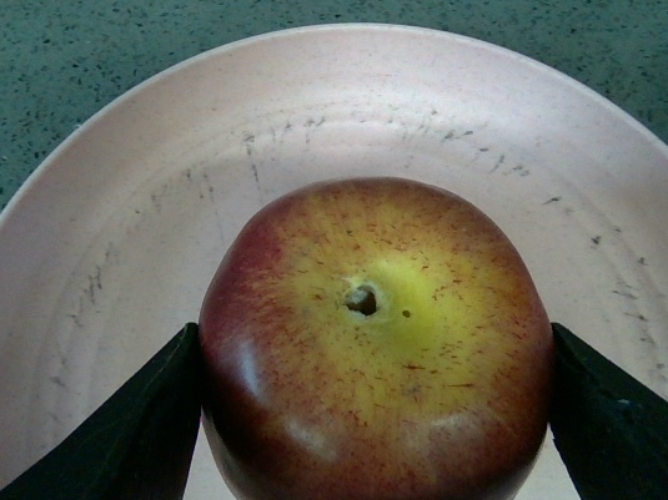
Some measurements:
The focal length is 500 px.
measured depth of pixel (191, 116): 16 centimeters
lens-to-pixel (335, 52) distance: 17 centimeters
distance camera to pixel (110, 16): 20 centimeters
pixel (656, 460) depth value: 7 centimeters
